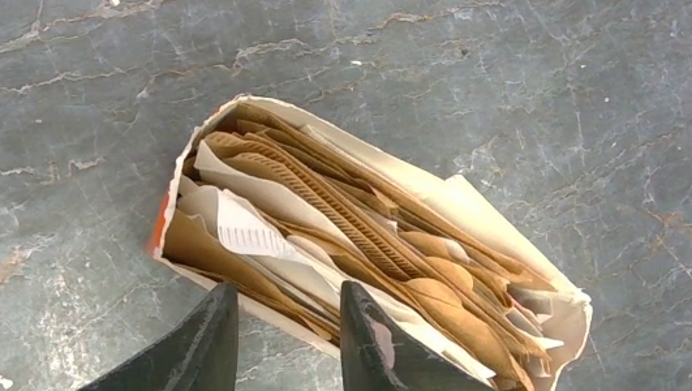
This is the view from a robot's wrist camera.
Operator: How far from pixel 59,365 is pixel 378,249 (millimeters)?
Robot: Roughly 179 mm.
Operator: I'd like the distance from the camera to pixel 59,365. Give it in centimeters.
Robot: About 25 cm.
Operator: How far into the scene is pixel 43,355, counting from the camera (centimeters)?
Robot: Approximately 25 cm.
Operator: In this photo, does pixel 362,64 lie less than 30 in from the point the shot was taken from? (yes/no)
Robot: Yes
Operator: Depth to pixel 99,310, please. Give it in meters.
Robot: 0.26 m.
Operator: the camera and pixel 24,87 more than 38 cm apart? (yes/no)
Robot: No
